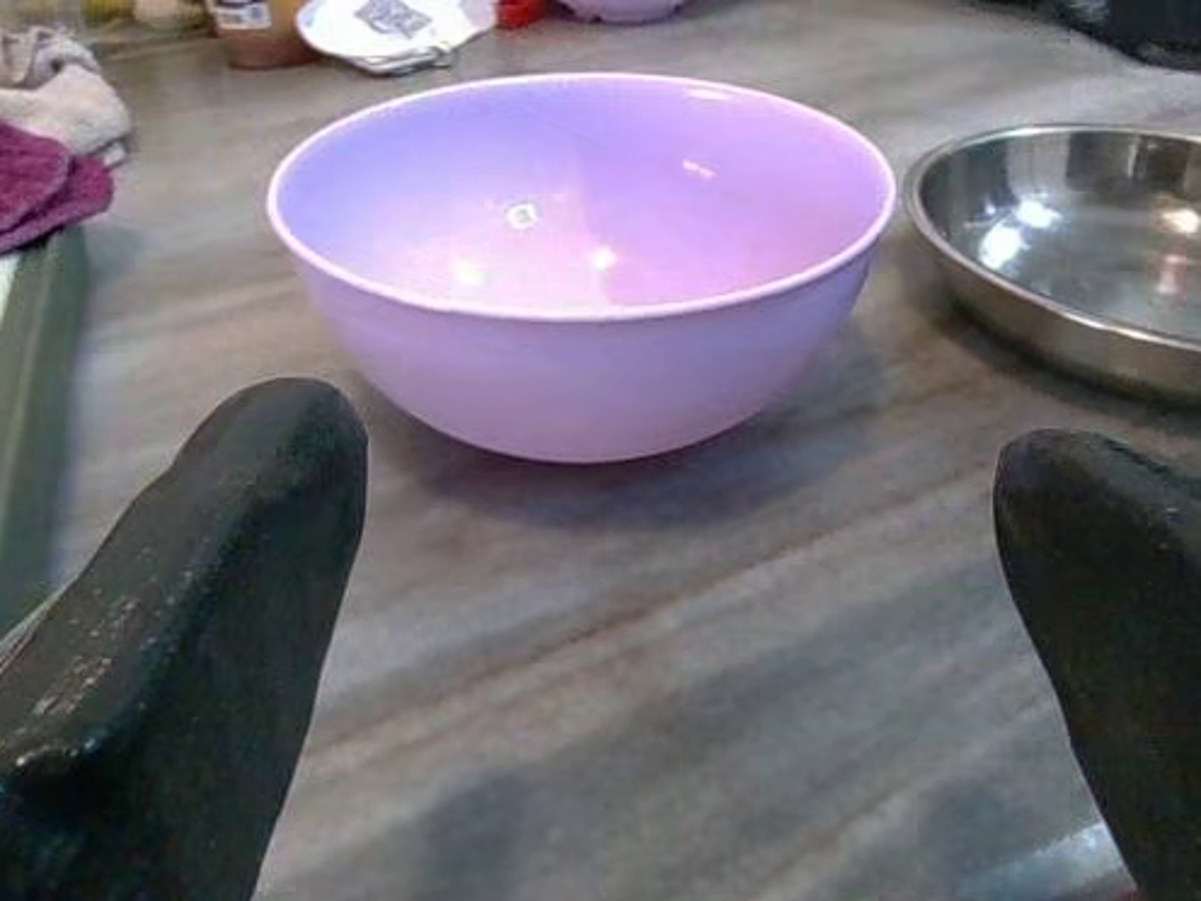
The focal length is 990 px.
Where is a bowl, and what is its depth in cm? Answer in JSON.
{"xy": [582, 267], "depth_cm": 28.6}
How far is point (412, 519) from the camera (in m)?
0.217
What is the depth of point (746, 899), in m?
0.148
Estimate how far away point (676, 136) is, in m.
0.279
